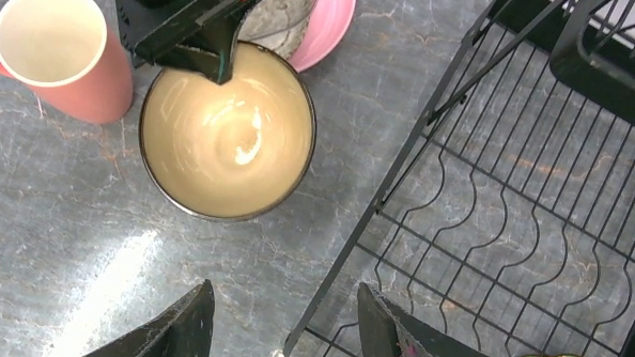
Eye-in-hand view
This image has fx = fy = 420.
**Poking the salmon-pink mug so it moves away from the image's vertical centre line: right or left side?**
right

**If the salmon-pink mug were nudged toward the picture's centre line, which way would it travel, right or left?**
right

